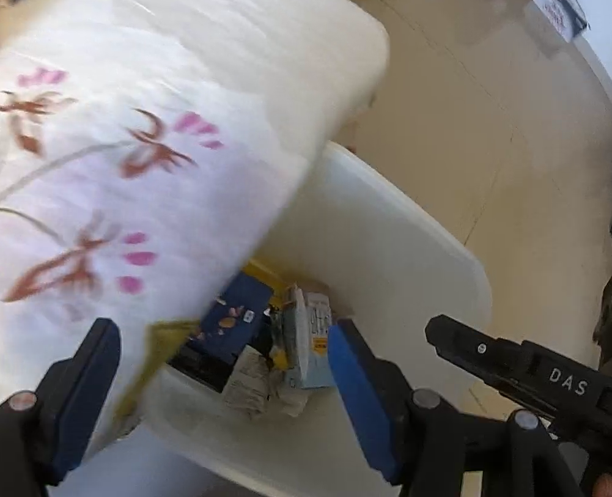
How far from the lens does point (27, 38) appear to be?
0.14 metres

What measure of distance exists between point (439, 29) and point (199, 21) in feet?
3.05

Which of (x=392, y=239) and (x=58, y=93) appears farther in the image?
(x=392, y=239)

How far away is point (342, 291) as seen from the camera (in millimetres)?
439

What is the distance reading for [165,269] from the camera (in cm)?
14.4

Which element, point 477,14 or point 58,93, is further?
point 477,14

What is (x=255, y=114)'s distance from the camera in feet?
0.59

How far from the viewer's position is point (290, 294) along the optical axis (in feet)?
1.38

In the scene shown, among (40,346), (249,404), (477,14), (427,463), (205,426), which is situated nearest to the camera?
(427,463)

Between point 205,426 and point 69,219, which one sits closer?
point 69,219

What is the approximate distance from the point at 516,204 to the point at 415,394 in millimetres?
864

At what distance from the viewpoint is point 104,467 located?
0.35 meters

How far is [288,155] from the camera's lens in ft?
0.60

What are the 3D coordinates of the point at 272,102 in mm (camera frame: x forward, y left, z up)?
(187, 16, 77)

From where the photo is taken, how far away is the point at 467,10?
1.00m

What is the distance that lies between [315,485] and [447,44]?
1.01 m

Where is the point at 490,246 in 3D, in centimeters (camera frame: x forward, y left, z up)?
(70.1, -38.0, 0.0)

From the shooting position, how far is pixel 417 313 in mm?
361

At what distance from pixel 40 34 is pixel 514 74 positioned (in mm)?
1284

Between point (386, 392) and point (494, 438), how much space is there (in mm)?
30

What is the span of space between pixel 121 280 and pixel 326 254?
0.873 feet

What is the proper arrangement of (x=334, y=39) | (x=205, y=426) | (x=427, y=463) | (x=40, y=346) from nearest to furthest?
(x=427, y=463) → (x=40, y=346) → (x=334, y=39) → (x=205, y=426)

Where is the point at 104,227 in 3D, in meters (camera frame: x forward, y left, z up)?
(0.137, 0.082, 0.008)
